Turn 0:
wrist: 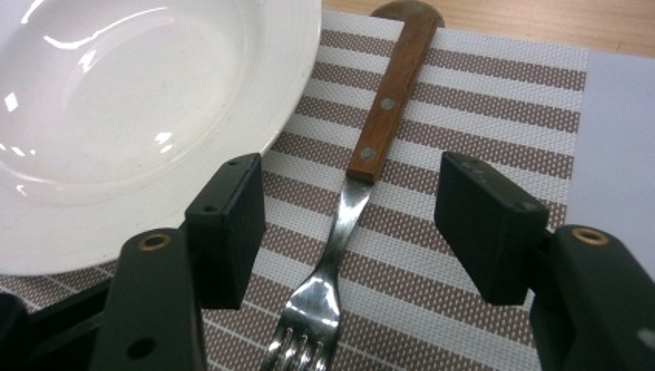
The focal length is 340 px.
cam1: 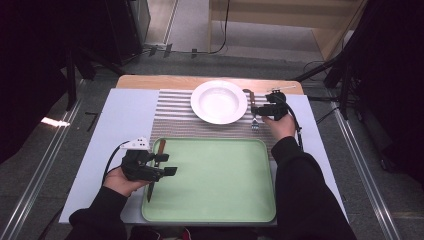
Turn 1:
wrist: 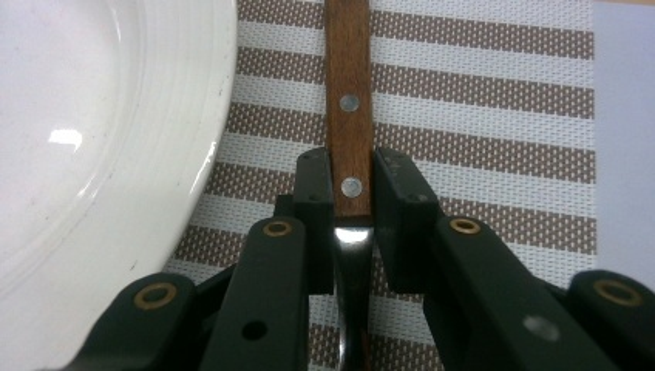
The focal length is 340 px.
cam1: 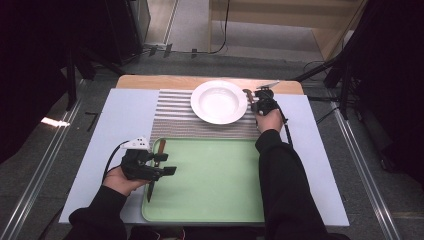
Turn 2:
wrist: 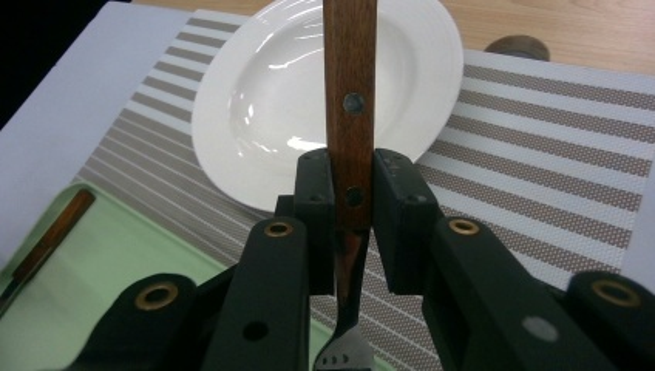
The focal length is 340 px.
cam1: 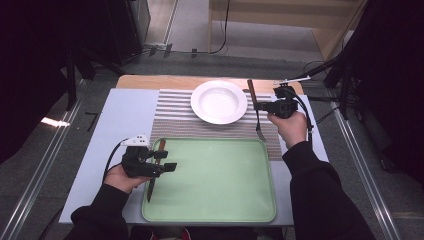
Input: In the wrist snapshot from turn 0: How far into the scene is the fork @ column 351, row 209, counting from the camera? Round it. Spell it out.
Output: fourteen centimetres
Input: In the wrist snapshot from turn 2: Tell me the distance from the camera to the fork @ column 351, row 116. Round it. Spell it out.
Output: nine centimetres
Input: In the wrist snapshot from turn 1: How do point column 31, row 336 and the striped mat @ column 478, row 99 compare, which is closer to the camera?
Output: point column 31, row 336
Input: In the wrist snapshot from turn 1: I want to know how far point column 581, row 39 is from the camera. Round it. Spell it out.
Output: twelve centimetres
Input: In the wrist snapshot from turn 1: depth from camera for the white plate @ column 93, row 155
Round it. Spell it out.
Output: eleven centimetres
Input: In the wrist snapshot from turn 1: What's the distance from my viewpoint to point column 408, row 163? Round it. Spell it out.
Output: nine centimetres
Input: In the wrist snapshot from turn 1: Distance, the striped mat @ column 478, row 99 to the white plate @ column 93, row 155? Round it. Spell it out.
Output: thirteen centimetres
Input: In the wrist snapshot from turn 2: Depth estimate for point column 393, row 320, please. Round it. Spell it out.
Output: twenty centimetres
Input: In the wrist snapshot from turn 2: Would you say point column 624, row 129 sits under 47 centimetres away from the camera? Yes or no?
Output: yes
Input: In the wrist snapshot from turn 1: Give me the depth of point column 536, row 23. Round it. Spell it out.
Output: twelve centimetres
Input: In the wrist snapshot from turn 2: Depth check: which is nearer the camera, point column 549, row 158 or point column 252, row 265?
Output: point column 252, row 265
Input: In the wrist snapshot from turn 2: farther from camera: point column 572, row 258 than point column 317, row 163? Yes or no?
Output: yes
